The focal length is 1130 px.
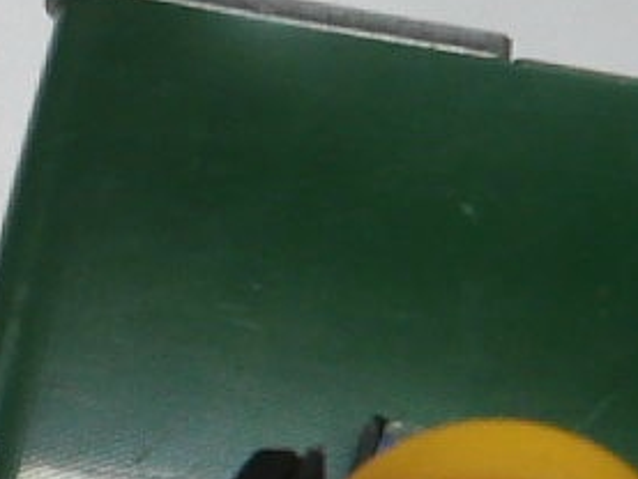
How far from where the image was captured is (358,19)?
20.0 centimetres

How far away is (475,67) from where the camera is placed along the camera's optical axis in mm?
196

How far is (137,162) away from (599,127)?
0.258 ft

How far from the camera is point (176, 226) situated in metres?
0.190

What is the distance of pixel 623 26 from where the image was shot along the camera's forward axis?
277 millimetres

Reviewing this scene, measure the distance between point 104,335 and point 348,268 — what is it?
0.040m

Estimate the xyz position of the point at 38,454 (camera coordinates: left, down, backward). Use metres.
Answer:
(0.042, 0.033, -0.181)

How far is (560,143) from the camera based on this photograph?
7.59 inches

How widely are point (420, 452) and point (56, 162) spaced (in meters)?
0.107

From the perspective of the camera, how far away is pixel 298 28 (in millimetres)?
199

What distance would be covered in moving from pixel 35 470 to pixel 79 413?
10 mm

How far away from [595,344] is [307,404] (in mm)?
48

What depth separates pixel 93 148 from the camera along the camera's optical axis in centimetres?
19.5

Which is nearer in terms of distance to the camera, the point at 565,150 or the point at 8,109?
the point at 565,150

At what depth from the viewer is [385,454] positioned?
0.109 m

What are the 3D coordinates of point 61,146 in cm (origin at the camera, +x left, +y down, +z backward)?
(4.2, -1.5, -19.5)

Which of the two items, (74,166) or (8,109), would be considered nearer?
(74,166)

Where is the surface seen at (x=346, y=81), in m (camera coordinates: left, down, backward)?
(-0.005, -0.027, -0.196)

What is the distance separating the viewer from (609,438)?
0.585ft

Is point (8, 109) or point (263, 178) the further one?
point (8, 109)

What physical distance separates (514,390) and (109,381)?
0.210 feet
